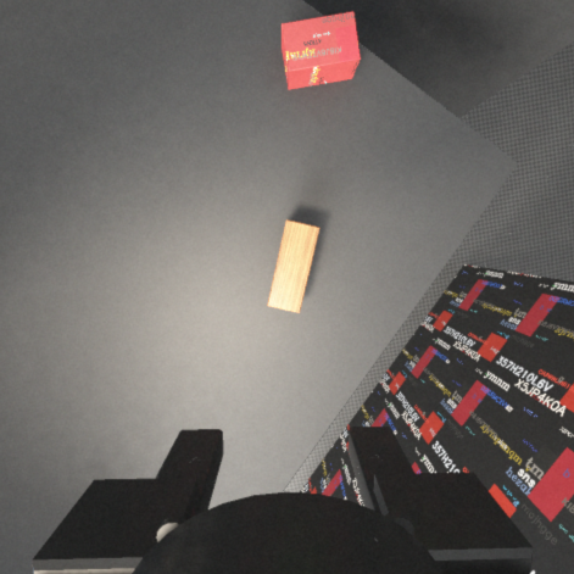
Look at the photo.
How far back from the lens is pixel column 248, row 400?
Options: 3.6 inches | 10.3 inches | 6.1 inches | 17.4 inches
17.4 inches
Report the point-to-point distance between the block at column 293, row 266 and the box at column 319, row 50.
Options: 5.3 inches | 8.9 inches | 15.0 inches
8.9 inches
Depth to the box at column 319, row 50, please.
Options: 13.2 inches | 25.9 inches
13.2 inches
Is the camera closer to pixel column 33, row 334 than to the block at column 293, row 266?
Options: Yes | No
No
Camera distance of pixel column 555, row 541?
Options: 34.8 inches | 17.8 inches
17.8 inches
